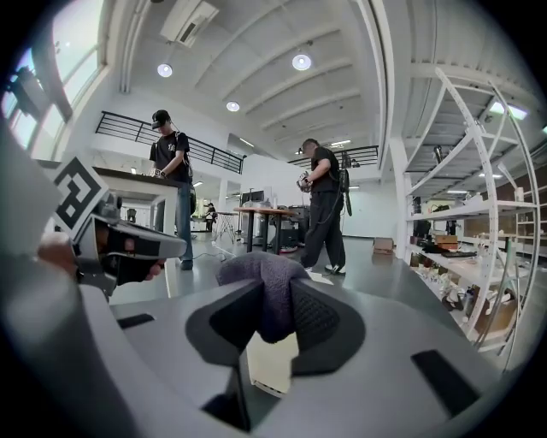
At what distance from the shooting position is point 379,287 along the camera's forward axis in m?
0.950

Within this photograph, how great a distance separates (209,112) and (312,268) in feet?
23.228

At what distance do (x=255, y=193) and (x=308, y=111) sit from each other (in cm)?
465.7

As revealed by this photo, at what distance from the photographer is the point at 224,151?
539.0cm

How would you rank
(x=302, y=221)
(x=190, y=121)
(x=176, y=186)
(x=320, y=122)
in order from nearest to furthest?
(x=176, y=186) < (x=302, y=221) < (x=190, y=121) < (x=320, y=122)

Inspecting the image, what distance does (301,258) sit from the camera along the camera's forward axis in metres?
1.504

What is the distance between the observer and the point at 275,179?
4.698 metres

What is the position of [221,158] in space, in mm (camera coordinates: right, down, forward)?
(-2449, -2581, 5412)

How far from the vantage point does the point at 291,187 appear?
14.060 ft

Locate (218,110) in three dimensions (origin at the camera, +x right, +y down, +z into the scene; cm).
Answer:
(-267.5, -491.5, 481.7)

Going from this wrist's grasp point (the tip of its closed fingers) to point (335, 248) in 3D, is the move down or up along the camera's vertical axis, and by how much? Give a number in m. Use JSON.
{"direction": "down", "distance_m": 0.334}

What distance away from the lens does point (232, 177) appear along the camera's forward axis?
18.896 ft

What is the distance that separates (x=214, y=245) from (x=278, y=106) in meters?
6.279

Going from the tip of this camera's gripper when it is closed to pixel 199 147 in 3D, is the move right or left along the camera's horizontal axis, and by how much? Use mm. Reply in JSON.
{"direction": "left", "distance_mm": 3082}

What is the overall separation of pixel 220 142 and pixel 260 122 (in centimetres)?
245.7

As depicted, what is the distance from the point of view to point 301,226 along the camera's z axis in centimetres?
302.3

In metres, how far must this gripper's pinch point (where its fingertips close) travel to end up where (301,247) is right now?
2.949

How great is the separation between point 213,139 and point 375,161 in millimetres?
6969

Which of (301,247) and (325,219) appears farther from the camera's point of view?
(301,247)

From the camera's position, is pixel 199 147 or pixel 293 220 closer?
pixel 293 220

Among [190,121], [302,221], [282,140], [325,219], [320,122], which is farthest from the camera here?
[282,140]

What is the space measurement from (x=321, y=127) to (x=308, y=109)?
1.442m

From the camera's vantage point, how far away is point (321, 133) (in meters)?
6.311

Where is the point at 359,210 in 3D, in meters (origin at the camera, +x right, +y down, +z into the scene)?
(3.711, -0.168, 5.069)

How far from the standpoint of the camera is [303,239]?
3.011m

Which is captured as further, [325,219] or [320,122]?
[320,122]

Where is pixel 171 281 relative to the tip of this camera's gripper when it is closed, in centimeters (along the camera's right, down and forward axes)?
(-57.3, 31.9, 45.2)
